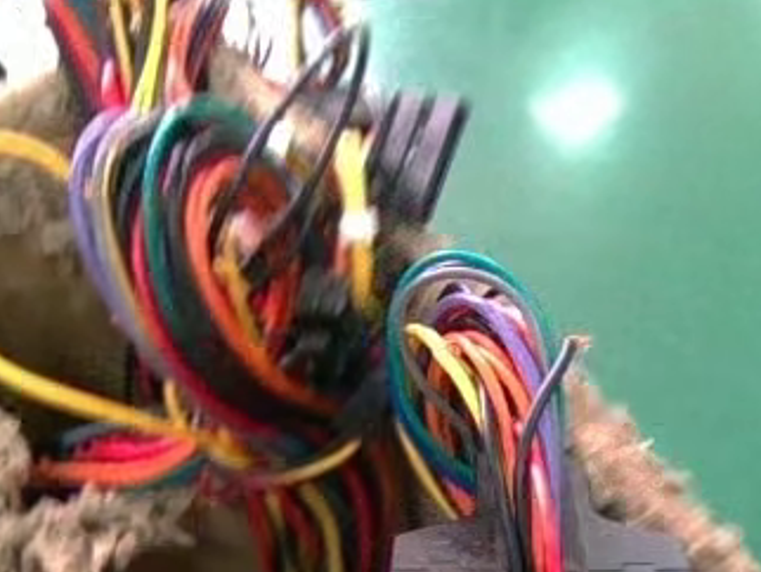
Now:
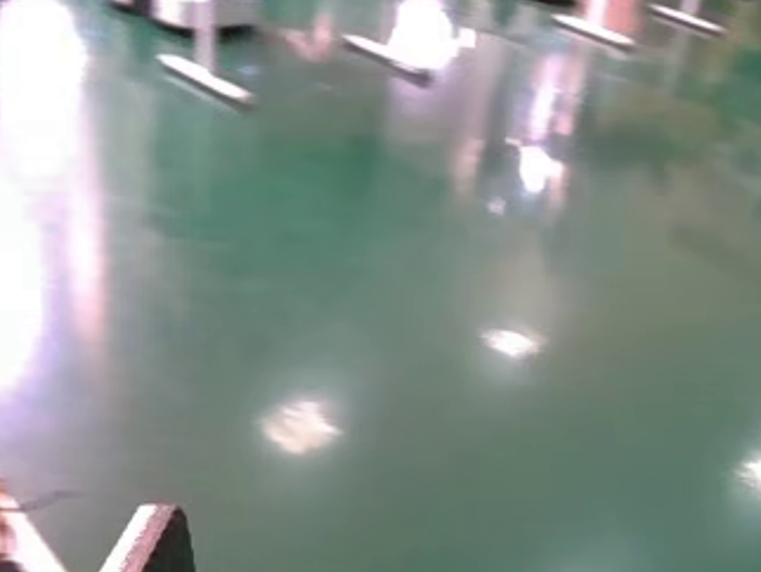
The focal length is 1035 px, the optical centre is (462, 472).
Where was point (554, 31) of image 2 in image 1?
out of view
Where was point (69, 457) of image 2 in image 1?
hidden
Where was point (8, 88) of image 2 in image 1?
out of view
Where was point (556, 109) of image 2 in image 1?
out of view
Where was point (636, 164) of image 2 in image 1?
out of view
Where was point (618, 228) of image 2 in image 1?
out of view
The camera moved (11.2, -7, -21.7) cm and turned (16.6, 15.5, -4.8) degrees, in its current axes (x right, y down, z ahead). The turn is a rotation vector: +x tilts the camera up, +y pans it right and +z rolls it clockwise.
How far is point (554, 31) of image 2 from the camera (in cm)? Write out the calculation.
Match in image 1: out of view, so can't triangulate
Depth: about 519.2 cm
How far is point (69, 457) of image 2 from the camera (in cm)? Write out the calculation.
Match in image 1: hidden, so can't triangulate
Depth: about 204.7 cm
